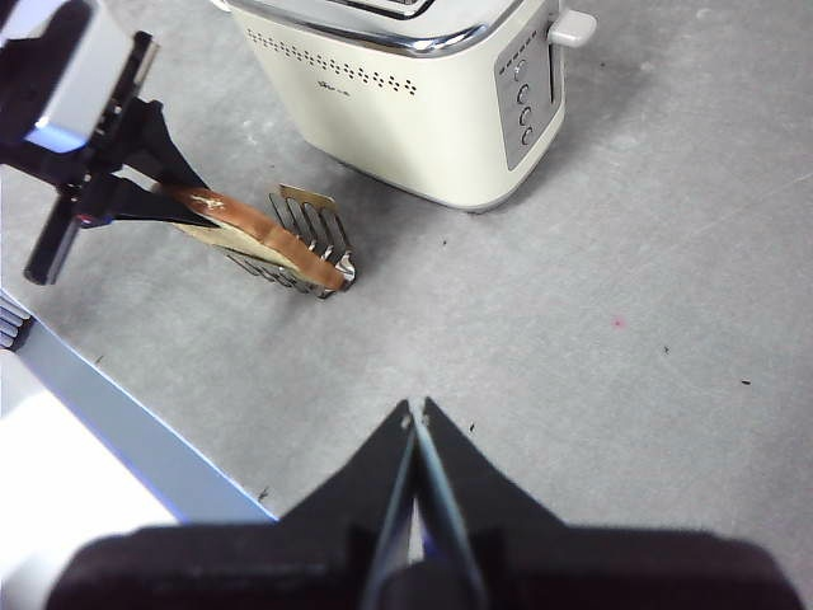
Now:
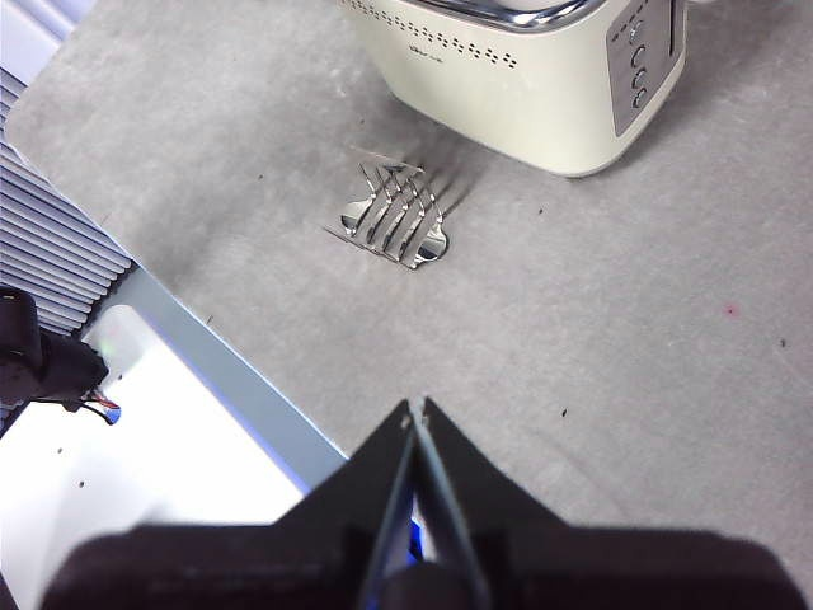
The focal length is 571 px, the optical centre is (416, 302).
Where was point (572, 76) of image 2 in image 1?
[466, 103]
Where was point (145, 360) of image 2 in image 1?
[21, 408]
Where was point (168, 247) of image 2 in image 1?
[57, 287]
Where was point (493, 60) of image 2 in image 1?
[395, 88]
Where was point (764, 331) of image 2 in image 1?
[648, 339]
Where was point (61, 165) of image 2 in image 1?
out of view
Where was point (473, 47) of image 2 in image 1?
[376, 76]
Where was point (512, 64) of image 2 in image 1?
[412, 90]
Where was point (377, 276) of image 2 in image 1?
[285, 307]
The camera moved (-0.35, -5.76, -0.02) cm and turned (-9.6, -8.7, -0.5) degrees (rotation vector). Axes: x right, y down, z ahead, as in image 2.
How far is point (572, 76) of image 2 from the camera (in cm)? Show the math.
Same point in image 1: (466, 103)
Lens distortion: small
Without the rotation = (466, 103) rotated by (9.6, 8.7, 0.5) degrees = (565, -19)
Disparity in y = -19 − 76 = -95 px
Pixels from centre = -19 − 302 = -321 px
Depth = (focal length × move down − pixels from centre × move ahead) ÷ disparity = (571 × (-5.76) − (-321) × (-0.02)) ÷ (-95) = (-3288.96 − 6.42) ÷ (-95) = -3295.38 ÷ (-95) = 34.7 cm
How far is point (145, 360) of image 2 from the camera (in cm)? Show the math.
Same point in image 1: (21, 408)
Lens distortion: small
Without the rotation = (21, 408) rotated by (9.6, 8.7, 0.5) degrees = (142, 303)
Disparity in y = 303 − 360 = -57 px
Pixels from centre = 303 − 302 = 1 px
Depth = (focal length × move down − pixels from centre × move ahead) ÷ disparity = (571 × (-5.76) − 1 × (-0.02)) ÷ (-57) = (-3288.96 − (-0.02)) ÷ (-57) = -3288.94 ÷ (-57) = 57.7 cm
